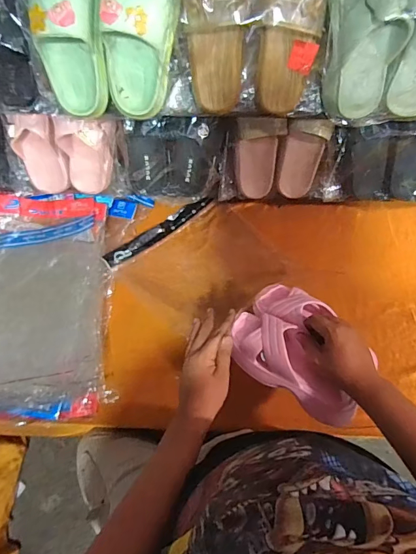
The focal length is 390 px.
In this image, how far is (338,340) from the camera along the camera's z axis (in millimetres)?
591

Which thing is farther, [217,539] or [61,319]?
[61,319]

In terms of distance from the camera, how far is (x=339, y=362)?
587 millimetres

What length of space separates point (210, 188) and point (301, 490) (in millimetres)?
625

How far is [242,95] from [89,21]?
9.84 inches

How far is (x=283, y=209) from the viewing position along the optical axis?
3.111 feet

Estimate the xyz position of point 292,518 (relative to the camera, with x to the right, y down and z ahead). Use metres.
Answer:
(0.060, 0.169, 0.286)

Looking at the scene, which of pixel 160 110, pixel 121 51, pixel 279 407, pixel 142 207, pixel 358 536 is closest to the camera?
pixel 358 536

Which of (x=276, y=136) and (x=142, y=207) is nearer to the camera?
(x=276, y=136)

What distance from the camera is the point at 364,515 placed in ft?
0.887

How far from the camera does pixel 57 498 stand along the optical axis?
56.07 inches

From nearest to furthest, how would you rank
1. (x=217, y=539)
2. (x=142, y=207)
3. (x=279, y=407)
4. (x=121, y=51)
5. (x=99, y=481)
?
(x=217, y=539) < (x=121, y=51) < (x=99, y=481) < (x=279, y=407) < (x=142, y=207)

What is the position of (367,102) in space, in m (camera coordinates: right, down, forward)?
(0.242, -0.264, 0.564)

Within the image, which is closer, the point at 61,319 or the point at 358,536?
the point at 358,536

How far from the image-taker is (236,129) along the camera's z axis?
75.8cm

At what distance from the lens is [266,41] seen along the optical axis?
0.549 meters

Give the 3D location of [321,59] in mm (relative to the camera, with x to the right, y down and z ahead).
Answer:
(169, -324, 552)

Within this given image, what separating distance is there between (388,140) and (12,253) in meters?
0.833

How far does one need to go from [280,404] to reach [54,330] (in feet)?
1.585

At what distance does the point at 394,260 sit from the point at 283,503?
0.717 metres

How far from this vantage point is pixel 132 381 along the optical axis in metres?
0.826

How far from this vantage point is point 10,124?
728 mm

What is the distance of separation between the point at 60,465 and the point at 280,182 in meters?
1.266
